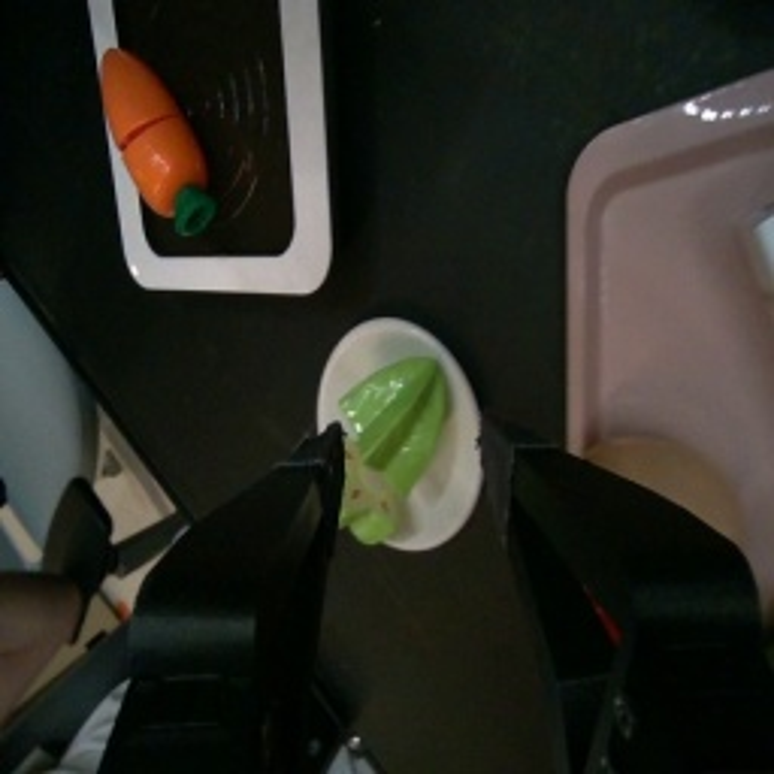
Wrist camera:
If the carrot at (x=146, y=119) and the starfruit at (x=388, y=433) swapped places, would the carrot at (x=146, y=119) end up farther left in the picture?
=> no
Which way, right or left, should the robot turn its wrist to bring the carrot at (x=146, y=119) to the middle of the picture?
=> left
